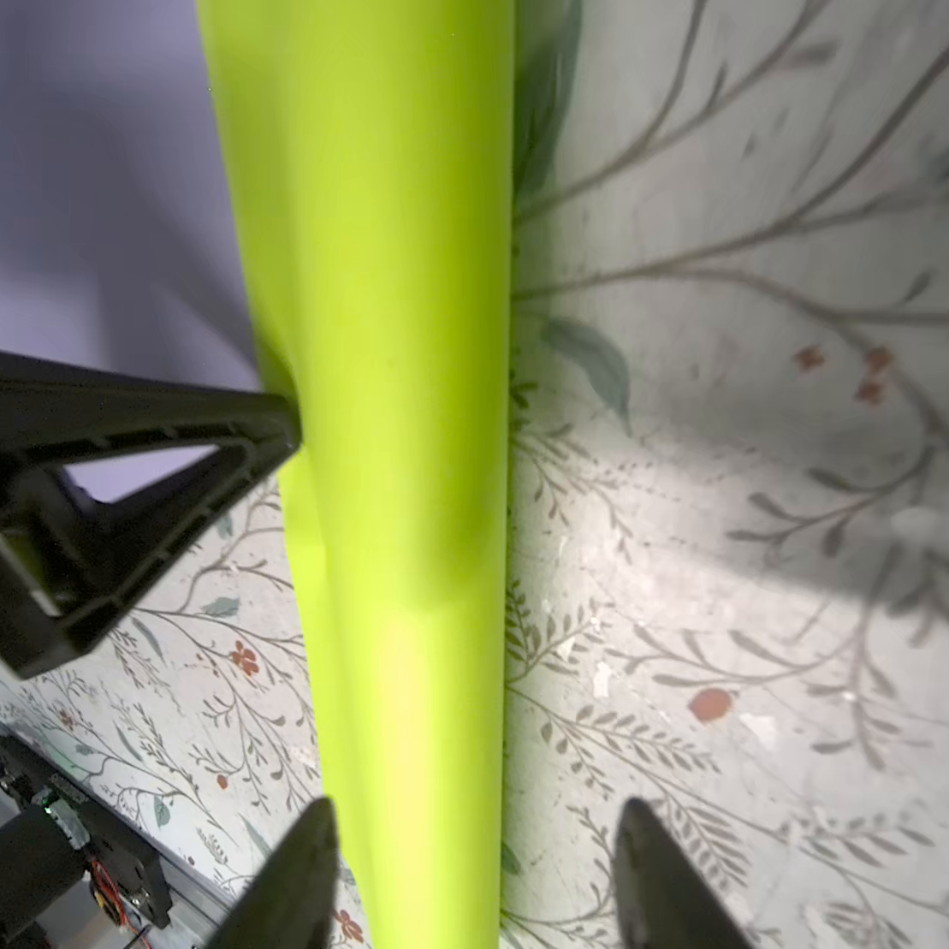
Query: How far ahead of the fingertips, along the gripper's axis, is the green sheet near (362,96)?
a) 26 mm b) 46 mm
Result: b
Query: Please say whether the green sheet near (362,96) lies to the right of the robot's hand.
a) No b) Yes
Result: a
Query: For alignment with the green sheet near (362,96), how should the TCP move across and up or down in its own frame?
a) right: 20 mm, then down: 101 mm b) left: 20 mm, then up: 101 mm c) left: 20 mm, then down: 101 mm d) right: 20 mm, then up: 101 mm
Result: b
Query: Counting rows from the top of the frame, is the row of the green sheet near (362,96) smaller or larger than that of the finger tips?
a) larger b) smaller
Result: b
